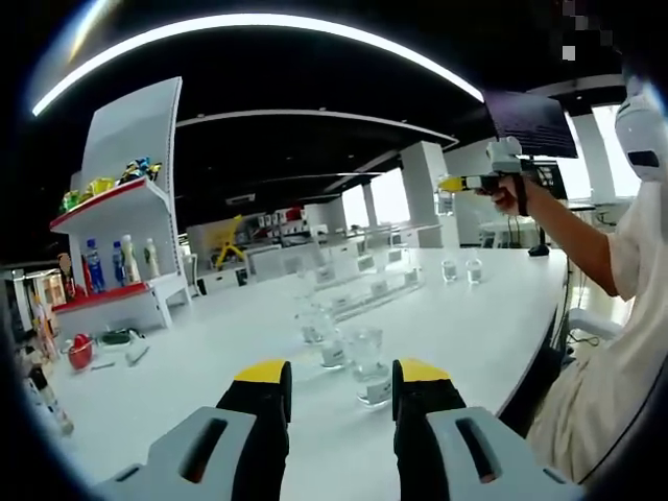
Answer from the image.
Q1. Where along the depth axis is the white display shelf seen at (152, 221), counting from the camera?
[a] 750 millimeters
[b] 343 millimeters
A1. a

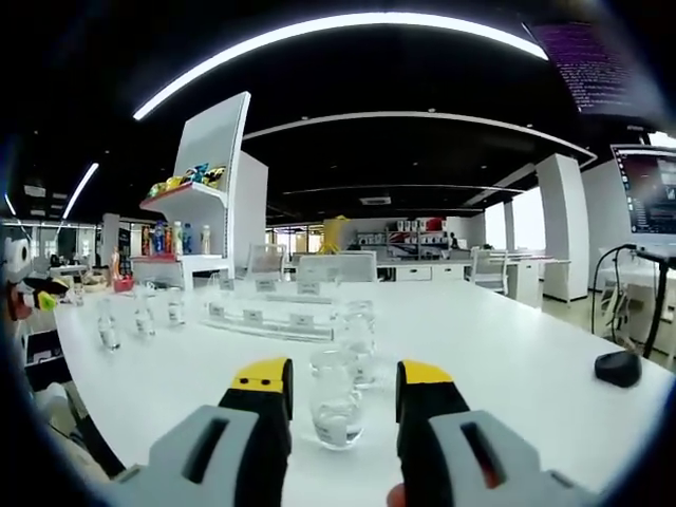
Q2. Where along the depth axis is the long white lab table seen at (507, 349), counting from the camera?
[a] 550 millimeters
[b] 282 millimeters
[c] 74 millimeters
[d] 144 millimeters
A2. b

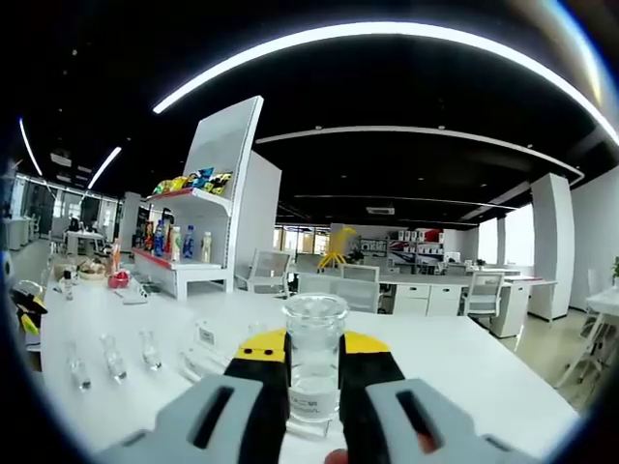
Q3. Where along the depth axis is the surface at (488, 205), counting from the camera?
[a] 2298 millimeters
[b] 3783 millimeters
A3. b

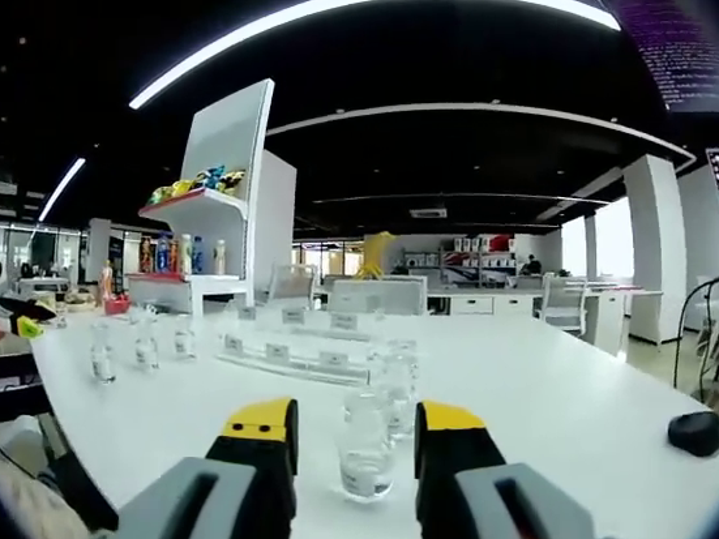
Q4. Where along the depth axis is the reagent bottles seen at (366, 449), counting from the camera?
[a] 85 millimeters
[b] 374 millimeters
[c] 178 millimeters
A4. c

